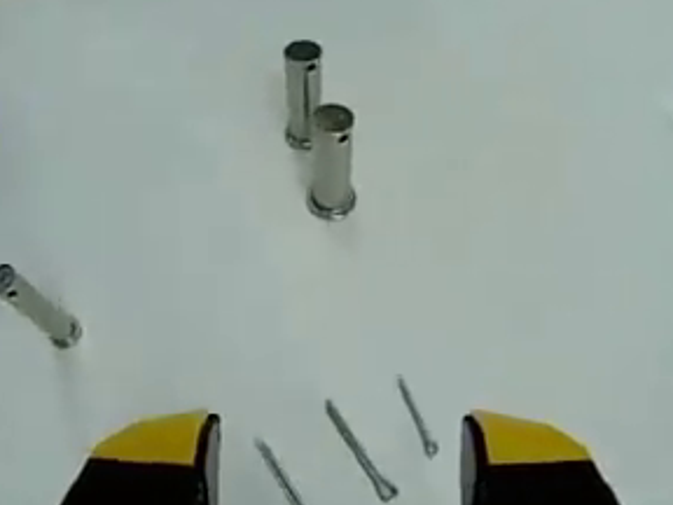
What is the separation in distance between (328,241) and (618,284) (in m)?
0.163

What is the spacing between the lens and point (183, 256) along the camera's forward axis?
0.822 feet

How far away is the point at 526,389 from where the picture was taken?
218mm

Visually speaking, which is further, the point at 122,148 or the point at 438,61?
the point at 438,61

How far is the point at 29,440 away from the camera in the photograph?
19.6 cm

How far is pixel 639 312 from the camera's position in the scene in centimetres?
23.7

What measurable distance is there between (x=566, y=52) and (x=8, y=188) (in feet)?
1.396

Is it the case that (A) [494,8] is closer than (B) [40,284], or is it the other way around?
(B) [40,284]

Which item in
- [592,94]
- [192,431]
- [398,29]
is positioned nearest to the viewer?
[192,431]

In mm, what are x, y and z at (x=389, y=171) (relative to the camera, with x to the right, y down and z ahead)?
(30, -46, 281)

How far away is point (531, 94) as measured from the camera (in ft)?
1.044

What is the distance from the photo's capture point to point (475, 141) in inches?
11.56

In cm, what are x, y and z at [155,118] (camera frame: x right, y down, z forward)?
(-11.8, -8.6, 30.0)

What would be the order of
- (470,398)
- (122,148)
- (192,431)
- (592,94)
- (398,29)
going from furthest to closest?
(398,29)
(592,94)
(122,148)
(470,398)
(192,431)

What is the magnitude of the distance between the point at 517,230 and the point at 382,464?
144 millimetres

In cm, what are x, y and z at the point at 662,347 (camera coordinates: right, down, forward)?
(17.7, 5.6, 22.6)

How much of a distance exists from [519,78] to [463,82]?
46mm

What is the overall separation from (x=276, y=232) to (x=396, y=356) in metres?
0.089

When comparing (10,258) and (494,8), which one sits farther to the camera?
(494,8)

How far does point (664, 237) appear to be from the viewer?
0.855 ft

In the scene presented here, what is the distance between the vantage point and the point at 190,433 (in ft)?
0.312

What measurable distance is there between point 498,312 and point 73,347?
21.3cm

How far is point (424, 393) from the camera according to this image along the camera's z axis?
0.218 metres
